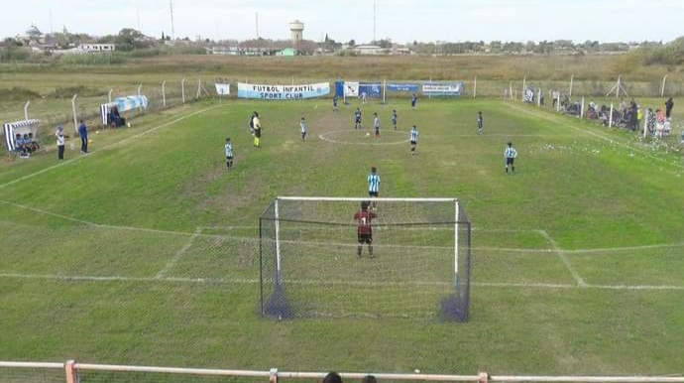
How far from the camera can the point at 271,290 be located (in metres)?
14.3

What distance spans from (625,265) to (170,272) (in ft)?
38.4

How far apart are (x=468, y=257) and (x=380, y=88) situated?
167 ft

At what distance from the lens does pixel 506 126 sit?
41.7m

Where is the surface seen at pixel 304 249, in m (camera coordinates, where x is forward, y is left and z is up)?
(17.44, 1.04, -1.62)

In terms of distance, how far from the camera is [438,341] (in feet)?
39.6

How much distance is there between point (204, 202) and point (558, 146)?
66.0 ft

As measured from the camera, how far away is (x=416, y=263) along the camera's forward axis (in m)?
16.4

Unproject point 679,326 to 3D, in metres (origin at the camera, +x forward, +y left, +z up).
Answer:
(12.52, -6.75, -2.71)

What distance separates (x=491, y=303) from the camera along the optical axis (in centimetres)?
1391

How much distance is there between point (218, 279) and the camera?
1543 centimetres

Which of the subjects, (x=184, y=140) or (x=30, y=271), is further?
(x=184, y=140)

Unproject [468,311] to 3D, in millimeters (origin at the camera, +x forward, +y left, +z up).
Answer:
(13281, -2682, -2535)

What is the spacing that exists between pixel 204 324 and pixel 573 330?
294 inches

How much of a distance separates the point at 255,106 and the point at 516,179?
33174 millimetres

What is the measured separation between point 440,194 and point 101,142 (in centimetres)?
2175

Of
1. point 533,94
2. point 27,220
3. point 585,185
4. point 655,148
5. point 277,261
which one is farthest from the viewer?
point 533,94

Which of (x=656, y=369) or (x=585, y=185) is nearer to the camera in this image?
(x=656, y=369)

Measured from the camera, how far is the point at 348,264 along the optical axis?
53.9 feet

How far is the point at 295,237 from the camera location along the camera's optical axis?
60.7 feet

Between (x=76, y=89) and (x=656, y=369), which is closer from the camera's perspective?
(x=656, y=369)

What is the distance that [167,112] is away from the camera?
165 feet

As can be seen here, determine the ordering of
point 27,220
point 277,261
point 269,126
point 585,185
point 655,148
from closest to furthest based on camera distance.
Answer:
point 277,261 → point 27,220 → point 585,185 → point 655,148 → point 269,126
